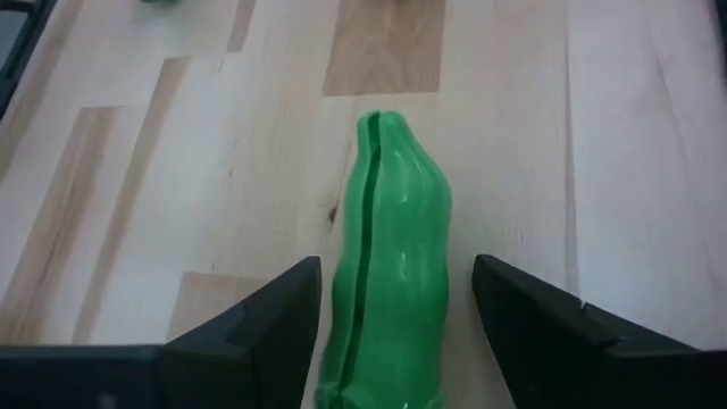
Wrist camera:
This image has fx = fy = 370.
From where this photo was taken, how far away is the point at (198, 217)?
15 cm
From where this photo was taken, how far away is the green pod @ (390, 245)?
9 cm
From where this photo was taken, how far away is the point at (136, 272)?
15 cm
